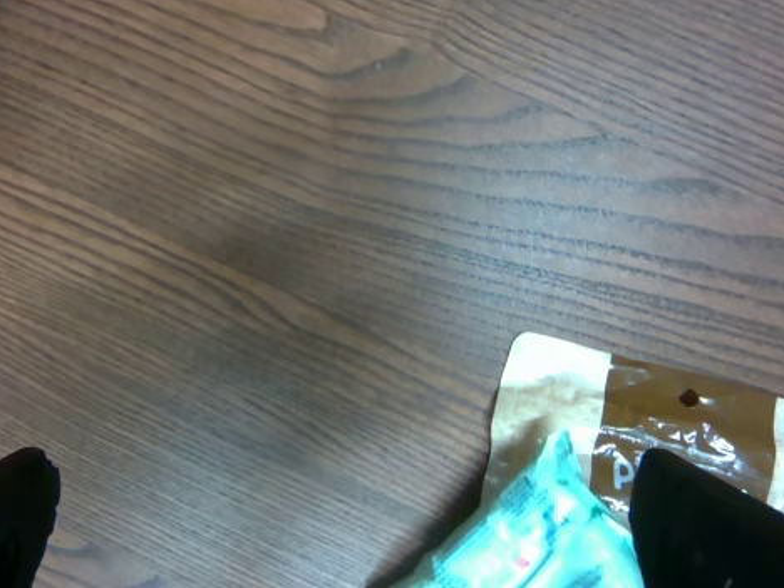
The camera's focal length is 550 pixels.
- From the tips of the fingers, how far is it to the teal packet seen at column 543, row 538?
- 17.9 centimeters
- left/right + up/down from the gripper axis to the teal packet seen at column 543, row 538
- right 9.0 centimeters; down 12.6 centimeters
